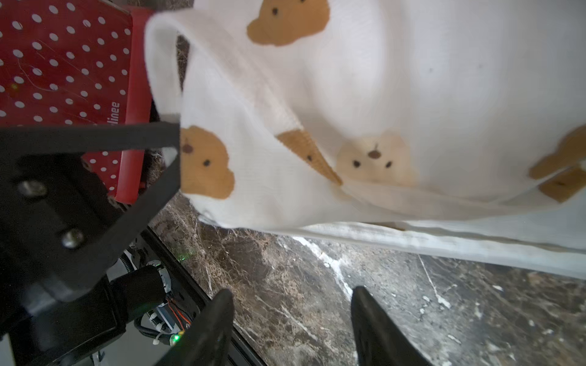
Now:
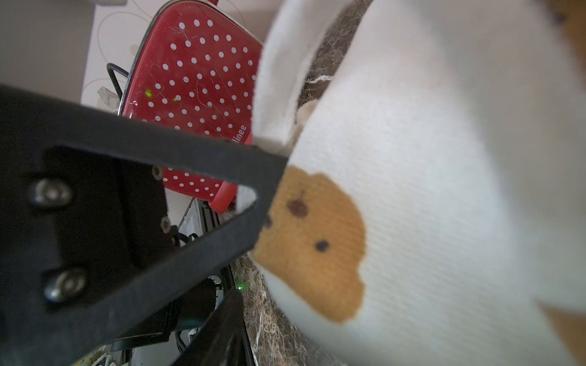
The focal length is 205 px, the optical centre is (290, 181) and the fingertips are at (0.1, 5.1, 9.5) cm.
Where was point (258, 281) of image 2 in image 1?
[194, 244]
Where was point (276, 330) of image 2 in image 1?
[222, 271]
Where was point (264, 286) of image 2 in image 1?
[201, 245]
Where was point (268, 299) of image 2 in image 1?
[207, 252]
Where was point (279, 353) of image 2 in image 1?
[229, 285]
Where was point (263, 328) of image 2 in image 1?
[211, 276]
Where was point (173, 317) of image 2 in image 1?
[122, 313]
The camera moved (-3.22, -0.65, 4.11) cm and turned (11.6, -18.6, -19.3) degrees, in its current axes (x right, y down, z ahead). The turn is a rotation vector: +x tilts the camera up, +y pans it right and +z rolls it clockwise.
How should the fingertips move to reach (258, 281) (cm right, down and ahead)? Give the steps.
Match in image 1: (194, 244)
Lens distortion: small, but non-square pixels can throw off triangulation
Depth by eye ≈ 27.8 cm
Right of the camera ≈ -4.3 cm
Down from the camera ≈ 12.5 cm
Offset = (right, down, depth) - fingertips = (-4.3, 12.5, 27.8) - (0.1, 5.1, 9.5) = (-4.4, 7.4, 18.3) cm
If I closed now, would that point be between the fingertips? no
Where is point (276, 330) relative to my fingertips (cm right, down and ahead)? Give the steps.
Match in image 1: (222, 271)
Lens distortion: small, but non-square pixels can throw off triangulation
Depth by eye ≈ 23.3 cm
Right of the camera ≈ -1.5 cm
Down from the camera ≈ 15.7 cm
Offset = (right, down, depth) - fingertips = (-1.5, 15.7, 23.3) - (0.1, 5.1, 9.5) = (-1.6, 10.6, 13.8) cm
If I closed now, would that point be between the fingertips? no
